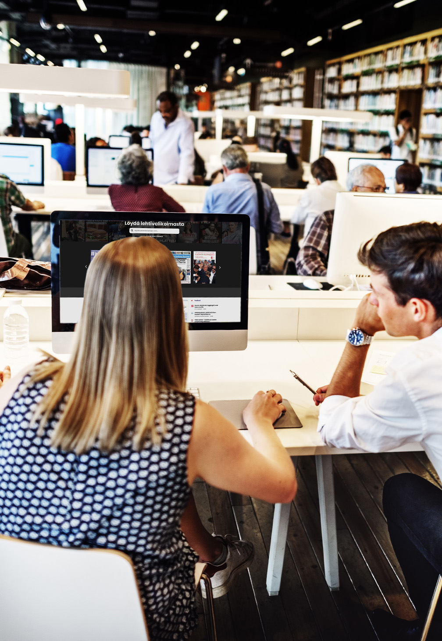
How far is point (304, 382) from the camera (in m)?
1.706
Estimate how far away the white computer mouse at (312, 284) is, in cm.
265.2
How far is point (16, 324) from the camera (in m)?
1.919
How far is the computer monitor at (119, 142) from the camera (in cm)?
685.5
